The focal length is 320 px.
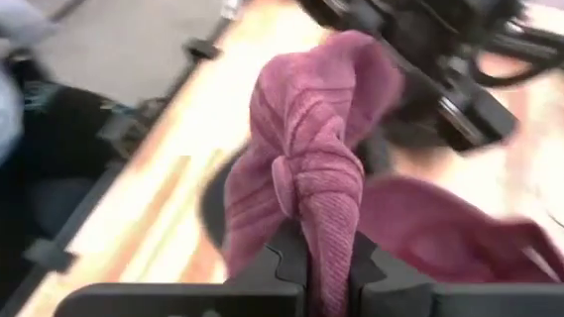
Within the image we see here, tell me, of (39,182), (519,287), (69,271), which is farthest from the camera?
(39,182)

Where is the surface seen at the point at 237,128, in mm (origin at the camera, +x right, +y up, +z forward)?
(-67, 45, 485)

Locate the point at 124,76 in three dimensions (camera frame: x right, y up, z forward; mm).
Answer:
(-811, 420, 1638)

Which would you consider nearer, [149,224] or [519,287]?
[519,287]

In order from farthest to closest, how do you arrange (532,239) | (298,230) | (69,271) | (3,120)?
1. (3,120)
2. (69,271)
3. (532,239)
4. (298,230)

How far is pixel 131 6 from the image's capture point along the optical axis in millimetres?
1916

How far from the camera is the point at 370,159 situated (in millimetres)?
393

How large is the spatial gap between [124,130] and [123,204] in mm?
98

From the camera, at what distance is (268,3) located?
25.01 inches

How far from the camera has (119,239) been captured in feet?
1.300

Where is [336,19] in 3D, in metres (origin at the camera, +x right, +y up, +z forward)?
(0.041, 0.105, 0.243)

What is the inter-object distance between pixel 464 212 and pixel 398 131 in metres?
0.148

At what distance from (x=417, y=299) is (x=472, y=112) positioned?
0.213 metres

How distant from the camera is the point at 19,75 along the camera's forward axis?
80.3 centimetres

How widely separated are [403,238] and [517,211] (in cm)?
19.1

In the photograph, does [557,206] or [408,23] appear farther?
[557,206]

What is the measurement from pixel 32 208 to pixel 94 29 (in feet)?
4.815

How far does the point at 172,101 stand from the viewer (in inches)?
19.95

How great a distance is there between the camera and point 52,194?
2.449 feet

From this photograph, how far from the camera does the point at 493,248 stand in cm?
39.0

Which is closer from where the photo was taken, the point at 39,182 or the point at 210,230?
the point at 210,230

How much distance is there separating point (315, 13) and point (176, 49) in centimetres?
166.5

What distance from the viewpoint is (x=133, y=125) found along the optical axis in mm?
430
